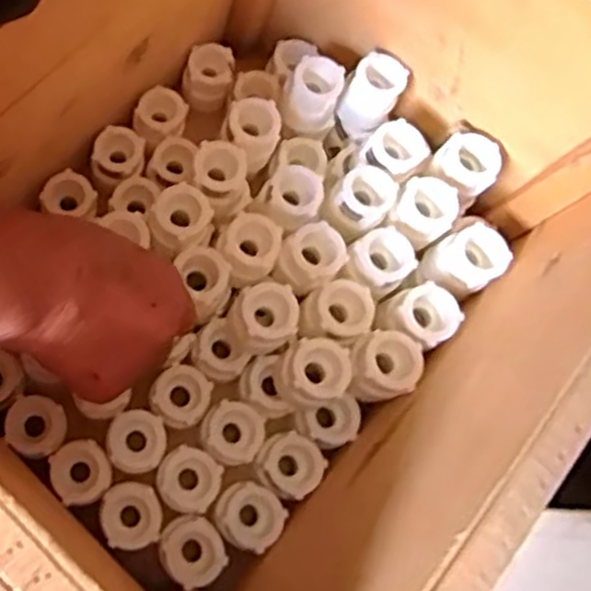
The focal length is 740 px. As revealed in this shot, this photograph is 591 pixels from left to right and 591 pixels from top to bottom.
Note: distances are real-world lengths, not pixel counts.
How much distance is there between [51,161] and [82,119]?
0.036 m

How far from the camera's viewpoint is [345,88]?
52.8 centimetres

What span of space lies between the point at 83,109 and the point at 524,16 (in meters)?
0.275

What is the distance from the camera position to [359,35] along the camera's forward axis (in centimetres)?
54.3

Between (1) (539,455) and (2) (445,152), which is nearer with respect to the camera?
(1) (539,455)

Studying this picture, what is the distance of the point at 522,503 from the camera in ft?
0.998

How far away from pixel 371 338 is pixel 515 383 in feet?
0.429

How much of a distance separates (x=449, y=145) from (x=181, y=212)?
0.194 m

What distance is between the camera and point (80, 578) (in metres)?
0.258

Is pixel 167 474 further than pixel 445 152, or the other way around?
pixel 445 152

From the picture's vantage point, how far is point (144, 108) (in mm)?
531

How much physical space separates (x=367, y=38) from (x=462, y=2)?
0.284 ft

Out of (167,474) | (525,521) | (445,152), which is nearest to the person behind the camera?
(525,521)

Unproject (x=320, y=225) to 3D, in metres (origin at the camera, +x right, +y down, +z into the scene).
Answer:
(0.013, -0.049, 0.495)

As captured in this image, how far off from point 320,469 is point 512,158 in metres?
0.253

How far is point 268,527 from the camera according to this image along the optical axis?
486 mm

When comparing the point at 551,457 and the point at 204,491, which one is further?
the point at 204,491

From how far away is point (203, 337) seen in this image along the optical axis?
50.3 centimetres

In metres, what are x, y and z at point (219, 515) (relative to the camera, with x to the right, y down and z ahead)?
(-0.053, 0.136, 0.490)

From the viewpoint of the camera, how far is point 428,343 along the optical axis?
1.623 ft

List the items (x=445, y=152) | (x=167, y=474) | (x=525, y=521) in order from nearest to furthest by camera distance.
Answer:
1. (x=525, y=521)
2. (x=167, y=474)
3. (x=445, y=152)

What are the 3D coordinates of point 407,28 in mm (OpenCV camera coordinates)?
(73, -185, 511)

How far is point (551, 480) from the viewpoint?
30.9 centimetres
